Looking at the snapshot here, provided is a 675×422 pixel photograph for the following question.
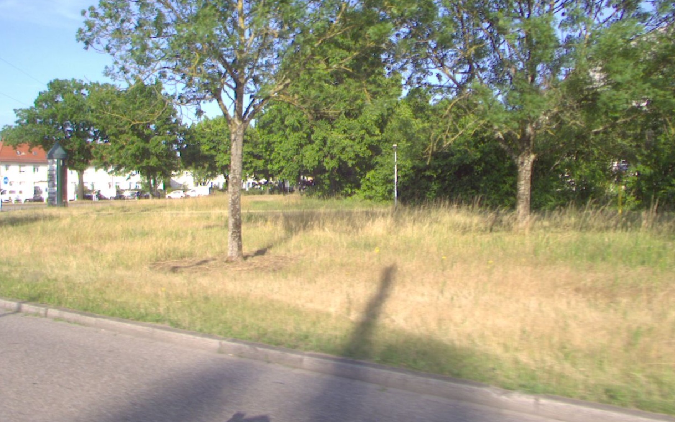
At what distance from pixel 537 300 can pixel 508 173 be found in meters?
22.3

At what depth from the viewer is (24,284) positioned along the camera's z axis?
821 cm

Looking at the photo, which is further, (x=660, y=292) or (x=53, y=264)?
(x=53, y=264)

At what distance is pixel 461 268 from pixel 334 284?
8.13 ft

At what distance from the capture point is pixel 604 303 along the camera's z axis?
757 centimetres

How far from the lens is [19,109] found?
186 ft

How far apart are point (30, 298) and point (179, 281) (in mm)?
2421

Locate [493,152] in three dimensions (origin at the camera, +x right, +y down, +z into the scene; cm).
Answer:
(785, -289, 2802)

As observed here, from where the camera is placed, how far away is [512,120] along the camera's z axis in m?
12.3

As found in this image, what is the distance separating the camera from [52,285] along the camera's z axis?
844cm

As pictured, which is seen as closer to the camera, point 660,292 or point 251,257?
point 660,292

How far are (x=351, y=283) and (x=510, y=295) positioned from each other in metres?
2.61

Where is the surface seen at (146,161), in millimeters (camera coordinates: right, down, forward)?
(-16646, -4108, 46423)

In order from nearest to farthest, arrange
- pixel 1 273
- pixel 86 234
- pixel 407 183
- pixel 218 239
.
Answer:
pixel 1 273, pixel 218 239, pixel 86 234, pixel 407 183

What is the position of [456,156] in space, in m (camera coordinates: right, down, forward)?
(6.13, -2.72, 28.53)

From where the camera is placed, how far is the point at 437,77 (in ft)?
50.9

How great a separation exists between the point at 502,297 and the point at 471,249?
4.05 metres

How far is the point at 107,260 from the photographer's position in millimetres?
12177

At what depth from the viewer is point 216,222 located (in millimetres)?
22417

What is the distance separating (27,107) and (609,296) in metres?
61.6

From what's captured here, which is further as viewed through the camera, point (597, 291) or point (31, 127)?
point (31, 127)

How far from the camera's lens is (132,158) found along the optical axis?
45944mm

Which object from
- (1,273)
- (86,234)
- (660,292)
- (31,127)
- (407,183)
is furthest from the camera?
(31,127)
